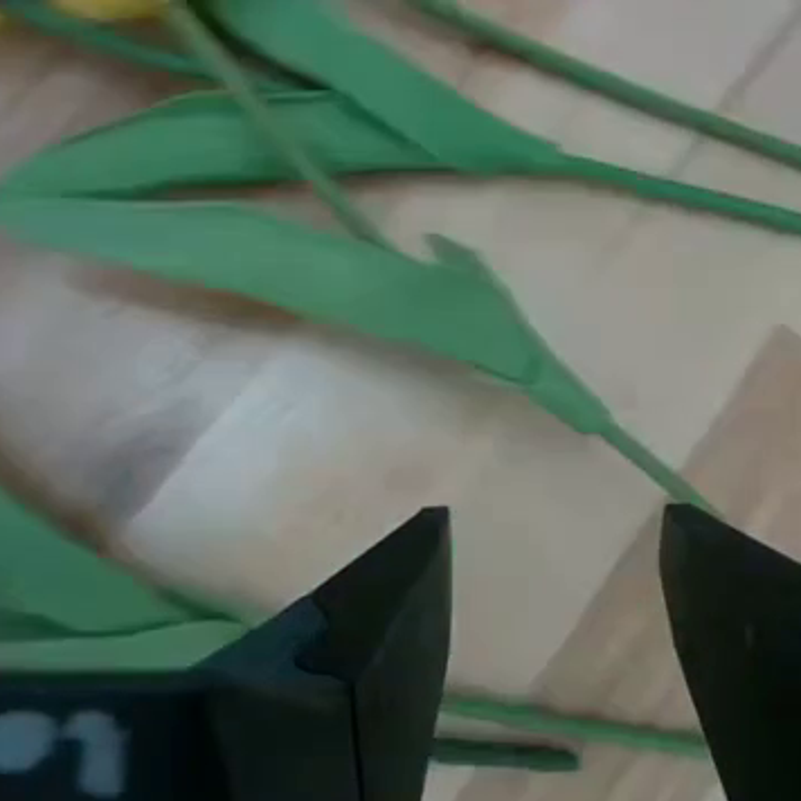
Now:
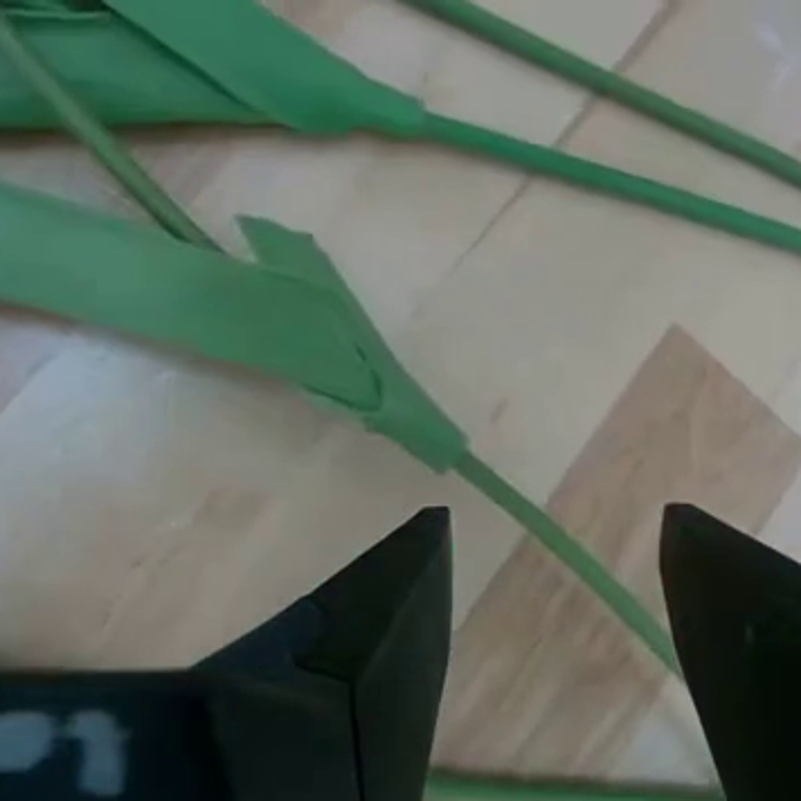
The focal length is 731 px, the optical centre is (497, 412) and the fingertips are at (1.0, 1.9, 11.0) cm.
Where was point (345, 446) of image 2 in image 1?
[510, 418]
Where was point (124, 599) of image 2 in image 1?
[323, 548]
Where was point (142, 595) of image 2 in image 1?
[338, 545]
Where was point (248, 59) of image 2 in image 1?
[427, 120]
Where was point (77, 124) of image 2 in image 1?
[304, 170]
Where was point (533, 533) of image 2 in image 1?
[670, 494]
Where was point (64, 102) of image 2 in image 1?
[296, 155]
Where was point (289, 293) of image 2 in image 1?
[458, 285]
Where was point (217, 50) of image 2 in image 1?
[407, 113]
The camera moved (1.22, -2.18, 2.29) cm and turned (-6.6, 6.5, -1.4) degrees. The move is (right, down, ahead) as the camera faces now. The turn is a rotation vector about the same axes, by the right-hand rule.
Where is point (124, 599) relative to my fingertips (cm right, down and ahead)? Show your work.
Match in image 1: (323, 548)
Lens distortion: small
Without the rotation = (323, 548) rotated by (6.6, -6.5, 1.4) degrees = (233, 460)
Parallax in y = 460 − 599 = -139 px
Pixels from centre = 460 − 412 = 48 px
Depth = (focal length × move down − pixels from centre × move ahead) ÷ parallax = (731 × (-2.18) − 48 × 2.29) ÷ (-139) = (-1593.58 − 109.92) ÷ (-139) = -1703.5 ÷ (-139) = 12.3 cm
Right of the camera = (x − centre x) × depth ÷ focal length = (124 − 497) × 12.3 ÷ 731 = -6.3 cm
Down from the camera = (y − centre y) × depth ÷ focal length = (599 − 412) × 12.3 ÷ 731 = 3.1 cm
Offset = (right, down, depth) − fingertips = (-6.3, 3.1, 12.3) − (1.0, 1.9, 11.0) = (-7.3, 1.2, 1.3) cm
Would the fingertips close on that exact spot? no
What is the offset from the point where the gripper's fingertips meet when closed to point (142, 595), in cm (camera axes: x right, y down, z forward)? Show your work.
Match in image 1: (338, 545)
Lens distortion: small
Without the rotation = (338, 545) rotated by (6.6, -6.5, 1.4) degrees = (249, 457)
Parallax in y = 457 − 595 = -138 px
Pixels from centre = 457 − 412 = 45 px
Depth = (focal length × move down − pixels from centre × move ahead) ÷ parallax = (731 × (-2.18) − 45 × 2.29) ÷ (-138) = (-1593.58 − 103.05) ÷ (-138) = -1696.63 ÷ (-138) = 12.3 cm
Right of the camera = (x − centre x) × depth ÷ focal length = (142 − 497) × 12.3 ÷ 731 = -6.0 cm
Down from the camera = (y − centre y) × depth ÷ focal length = (595 − 412) × 12.3 ÷ 731 = 3.1 cm
Offset = (right, down, depth) − fingertips = (-6.0, 3.1, 12.3) − (1.0, 1.9, 11.0) = (-7.0, 1.2, 1.3) cm
Would the fingertips close on that exact spot? no
